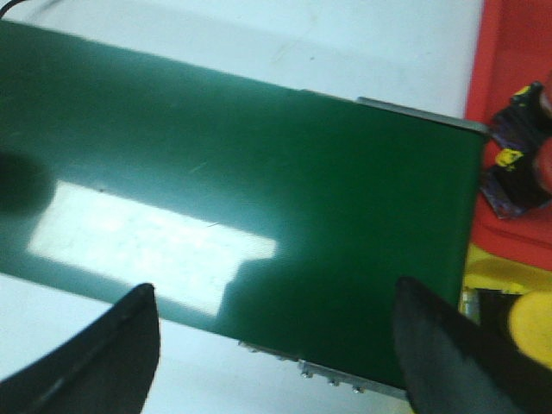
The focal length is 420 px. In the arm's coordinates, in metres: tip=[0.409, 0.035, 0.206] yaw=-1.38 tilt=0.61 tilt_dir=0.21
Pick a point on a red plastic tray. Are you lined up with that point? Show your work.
Red plastic tray: at (514, 55)
Spot straight below the gripper: (287, 310)
Gap right in the image ≈ 0.178 m
Gap up in the image ≈ 0.186 m
Image right, in the arm's axes = (cos(yaw), sin(yaw)) = (cos(-1.38), sin(-1.38)) = (0.190, -0.982)
Image up, in the arm's axes = (-sin(yaw), cos(yaw)) = (0.982, 0.190)
Move = gap right × image right + gap up × image up = 0.178 × (0.190, -0.982) + 0.186 × (0.982, 0.190) = (0.216, -0.139) m
Target = tip + move = (0.409, 0.035) + (0.216, -0.139) = (0.625, -0.104) m
Distance to move = √(0.216² + (-0.139)²) = 0.257 m
Lined up (within 0.02 m)? 0.257 ≥ 0.02, so no
